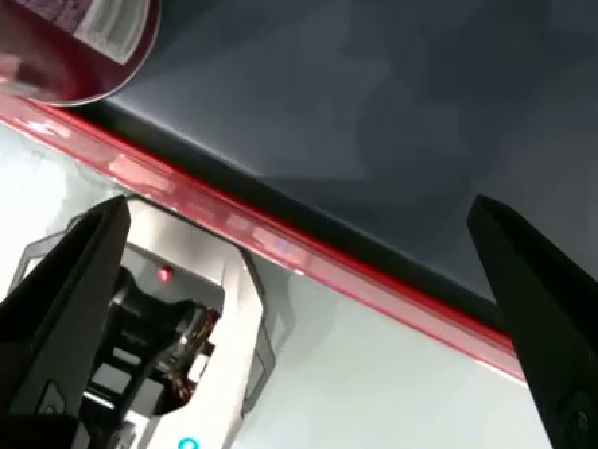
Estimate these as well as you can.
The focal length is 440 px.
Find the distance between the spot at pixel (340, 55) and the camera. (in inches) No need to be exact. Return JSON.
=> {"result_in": 6}
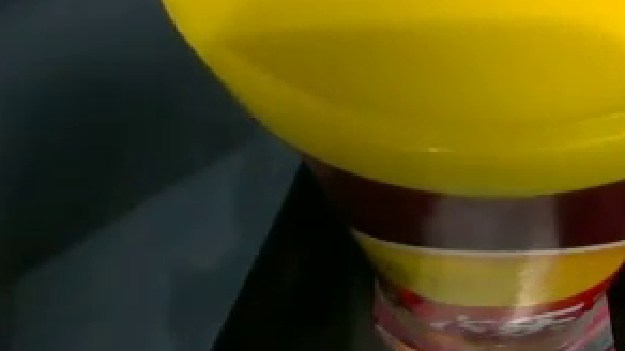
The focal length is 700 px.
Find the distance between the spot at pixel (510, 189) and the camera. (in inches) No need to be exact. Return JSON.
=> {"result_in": 2}
